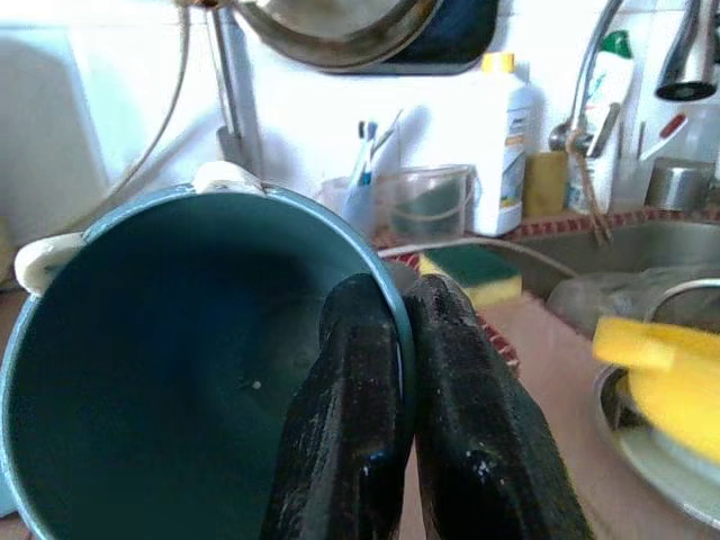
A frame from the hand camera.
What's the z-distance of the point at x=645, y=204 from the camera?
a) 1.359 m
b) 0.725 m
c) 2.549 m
b
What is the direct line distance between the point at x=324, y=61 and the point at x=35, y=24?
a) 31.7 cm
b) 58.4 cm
a
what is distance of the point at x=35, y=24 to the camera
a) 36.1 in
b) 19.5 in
b
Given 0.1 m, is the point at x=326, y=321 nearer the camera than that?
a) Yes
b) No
a
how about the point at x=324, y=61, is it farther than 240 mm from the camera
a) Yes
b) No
a
